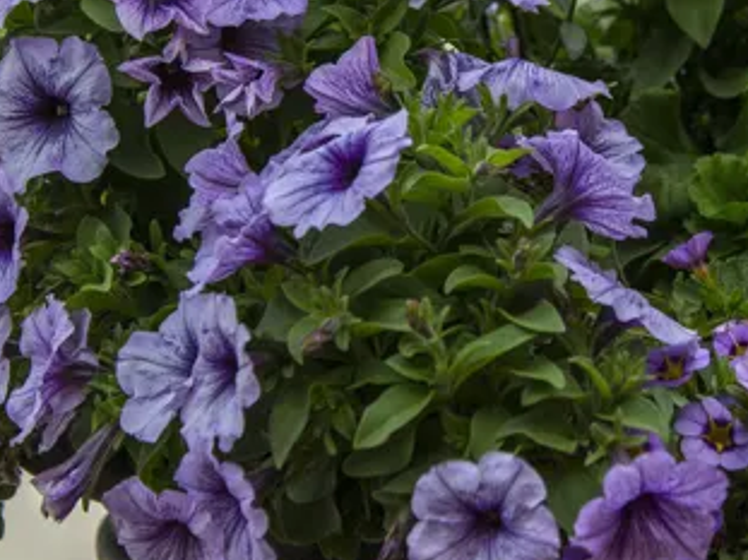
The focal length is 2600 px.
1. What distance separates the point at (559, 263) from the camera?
Approx. 112.1 cm.
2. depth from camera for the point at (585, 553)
Approx. 106.5 cm.
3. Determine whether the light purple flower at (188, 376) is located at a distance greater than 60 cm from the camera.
Yes.
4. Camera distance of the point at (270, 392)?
Approx. 112.9 cm.
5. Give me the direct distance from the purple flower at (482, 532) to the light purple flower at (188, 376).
Approx. 15.5 cm.
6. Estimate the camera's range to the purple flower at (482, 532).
Approx. 105.7 cm.
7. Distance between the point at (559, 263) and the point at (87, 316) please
Approx. 21.9 cm.
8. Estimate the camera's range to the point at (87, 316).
Approx. 117.7 cm.
